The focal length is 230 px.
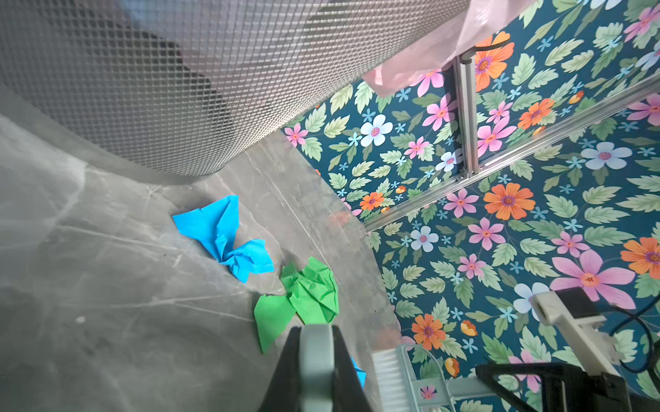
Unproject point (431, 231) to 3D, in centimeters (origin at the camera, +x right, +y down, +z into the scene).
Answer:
(39.1, 7.3, 78.1)

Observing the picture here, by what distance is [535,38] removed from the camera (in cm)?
49.1

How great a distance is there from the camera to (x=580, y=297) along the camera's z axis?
0.260m

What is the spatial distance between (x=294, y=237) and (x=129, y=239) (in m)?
0.217

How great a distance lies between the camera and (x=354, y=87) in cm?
51.1

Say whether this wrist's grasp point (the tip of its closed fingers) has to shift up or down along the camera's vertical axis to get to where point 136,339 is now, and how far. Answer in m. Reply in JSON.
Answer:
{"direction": "down", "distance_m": 0.018}

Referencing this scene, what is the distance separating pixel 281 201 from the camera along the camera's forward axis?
0.357m

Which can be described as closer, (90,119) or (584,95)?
(90,119)

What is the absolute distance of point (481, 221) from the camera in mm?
717

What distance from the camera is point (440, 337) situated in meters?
0.651

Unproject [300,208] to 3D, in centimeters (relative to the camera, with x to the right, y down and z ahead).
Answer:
(-2.9, 0.0, 41.0)

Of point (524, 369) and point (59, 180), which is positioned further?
point (524, 369)

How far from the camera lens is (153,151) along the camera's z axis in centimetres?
15.9

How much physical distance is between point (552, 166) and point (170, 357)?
0.973 meters

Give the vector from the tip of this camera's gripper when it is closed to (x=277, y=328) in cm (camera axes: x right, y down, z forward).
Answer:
(-3.8, 5.9, 13.2)

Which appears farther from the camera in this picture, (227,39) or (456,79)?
(456,79)

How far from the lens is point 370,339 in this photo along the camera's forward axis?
1.402 feet

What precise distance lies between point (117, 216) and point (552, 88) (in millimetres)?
909

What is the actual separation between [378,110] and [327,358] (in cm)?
57.9

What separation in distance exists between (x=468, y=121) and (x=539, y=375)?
0.530 m

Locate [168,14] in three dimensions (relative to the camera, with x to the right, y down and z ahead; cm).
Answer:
(-7.1, -8.7, 11.0)

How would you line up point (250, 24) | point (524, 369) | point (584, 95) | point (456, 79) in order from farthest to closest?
point (584, 95) → point (456, 79) → point (524, 369) → point (250, 24)

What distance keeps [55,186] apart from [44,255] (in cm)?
3.9

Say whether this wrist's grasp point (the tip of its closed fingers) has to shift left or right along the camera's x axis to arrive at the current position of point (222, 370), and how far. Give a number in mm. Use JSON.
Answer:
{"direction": "left", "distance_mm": 66}

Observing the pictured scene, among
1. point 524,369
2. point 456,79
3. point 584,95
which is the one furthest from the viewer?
point 584,95

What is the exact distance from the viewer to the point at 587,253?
1.852 ft

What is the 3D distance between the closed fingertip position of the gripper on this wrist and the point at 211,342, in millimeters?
112
